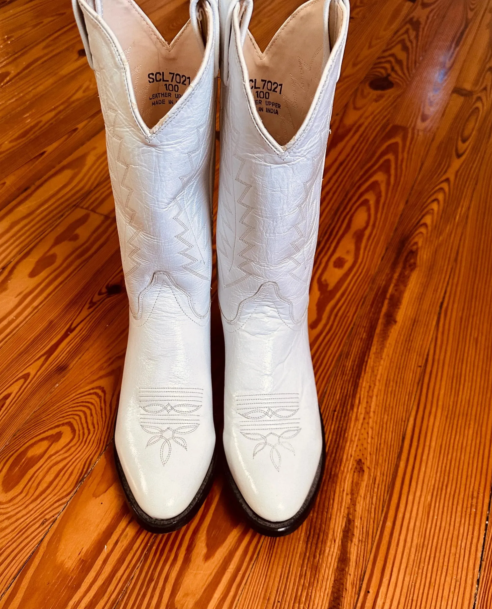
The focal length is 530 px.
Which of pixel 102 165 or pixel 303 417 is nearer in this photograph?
pixel 303 417

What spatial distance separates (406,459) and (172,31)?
136 cm

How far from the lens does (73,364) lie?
0.79m

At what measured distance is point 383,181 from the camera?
1.14 m

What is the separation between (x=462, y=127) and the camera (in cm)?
128

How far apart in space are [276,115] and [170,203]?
0.18 meters

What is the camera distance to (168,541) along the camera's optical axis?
617mm

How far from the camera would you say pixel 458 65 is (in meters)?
1.49

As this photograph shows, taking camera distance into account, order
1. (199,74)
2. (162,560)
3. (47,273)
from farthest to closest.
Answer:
1. (47,273)
2. (162,560)
3. (199,74)

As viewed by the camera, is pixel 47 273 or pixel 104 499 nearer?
pixel 104 499

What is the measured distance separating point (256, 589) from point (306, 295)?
13.9 inches

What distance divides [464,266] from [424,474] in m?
0.43

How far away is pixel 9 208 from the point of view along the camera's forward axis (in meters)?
1.02

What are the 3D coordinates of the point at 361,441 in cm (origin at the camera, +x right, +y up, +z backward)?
(16, -19, -72)

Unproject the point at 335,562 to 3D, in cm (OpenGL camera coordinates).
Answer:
(10, -30, -61)

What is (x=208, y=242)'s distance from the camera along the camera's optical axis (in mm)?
678

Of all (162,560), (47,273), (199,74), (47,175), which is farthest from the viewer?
(47,175)

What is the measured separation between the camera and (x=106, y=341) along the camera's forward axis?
83 centimetres

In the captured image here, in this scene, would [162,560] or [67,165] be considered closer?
[162,560]

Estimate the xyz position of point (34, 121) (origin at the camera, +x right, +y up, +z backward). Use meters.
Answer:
(-0.50, 0.43, -1.23)

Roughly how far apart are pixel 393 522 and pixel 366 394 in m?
0.19

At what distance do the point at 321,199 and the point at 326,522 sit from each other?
67 cm

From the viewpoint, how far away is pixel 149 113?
0.63 meters
